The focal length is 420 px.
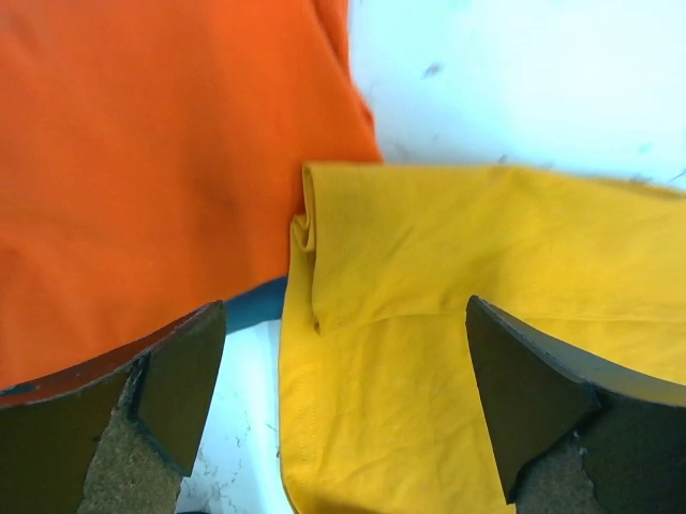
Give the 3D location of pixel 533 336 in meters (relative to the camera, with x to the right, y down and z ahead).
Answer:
(0.047, 0.020, 0.106)

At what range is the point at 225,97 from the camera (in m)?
0.170

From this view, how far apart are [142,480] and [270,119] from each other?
0.452 ft

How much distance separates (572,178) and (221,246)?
0.562 feet

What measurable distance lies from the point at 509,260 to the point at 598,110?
0.100 metres

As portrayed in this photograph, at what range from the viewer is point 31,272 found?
0.590ft

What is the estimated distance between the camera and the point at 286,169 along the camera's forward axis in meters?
0.184

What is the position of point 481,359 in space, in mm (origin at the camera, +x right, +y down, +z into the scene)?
(42, 32, 133)

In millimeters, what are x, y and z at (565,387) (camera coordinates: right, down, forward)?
(42, 25, 82)

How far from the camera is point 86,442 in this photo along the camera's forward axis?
0.232 feet

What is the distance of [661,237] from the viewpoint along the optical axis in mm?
219

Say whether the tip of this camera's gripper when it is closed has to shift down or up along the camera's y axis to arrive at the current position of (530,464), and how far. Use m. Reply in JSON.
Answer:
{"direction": "down", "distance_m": 0.030}

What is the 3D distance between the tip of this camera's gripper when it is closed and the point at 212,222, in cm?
7.2

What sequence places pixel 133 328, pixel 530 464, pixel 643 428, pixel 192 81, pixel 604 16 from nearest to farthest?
pixel 643 428 < pixel 530 464 < pixel 192 81 < pixel 133 328 < pixel 604 16

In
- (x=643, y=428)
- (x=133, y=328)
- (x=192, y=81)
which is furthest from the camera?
(x=133, y=328)

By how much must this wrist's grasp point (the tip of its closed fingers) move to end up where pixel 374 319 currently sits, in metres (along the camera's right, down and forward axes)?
(0.016, 0.015, 0.082)

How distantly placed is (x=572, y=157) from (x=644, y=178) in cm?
4.3

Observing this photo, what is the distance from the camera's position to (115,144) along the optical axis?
16.7cm

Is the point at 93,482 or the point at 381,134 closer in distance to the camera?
the point at 93,482

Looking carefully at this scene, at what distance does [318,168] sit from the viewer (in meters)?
0.183

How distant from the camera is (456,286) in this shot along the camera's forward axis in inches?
8.97

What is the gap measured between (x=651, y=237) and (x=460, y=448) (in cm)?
15.7

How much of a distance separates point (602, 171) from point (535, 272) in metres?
0.071

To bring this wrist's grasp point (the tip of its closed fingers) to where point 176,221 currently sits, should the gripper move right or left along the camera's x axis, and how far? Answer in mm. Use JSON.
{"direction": "left", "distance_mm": 70}

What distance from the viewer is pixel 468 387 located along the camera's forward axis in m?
0.241

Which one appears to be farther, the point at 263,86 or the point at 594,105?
the point at 594,105

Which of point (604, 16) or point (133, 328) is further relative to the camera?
point (604, 16)
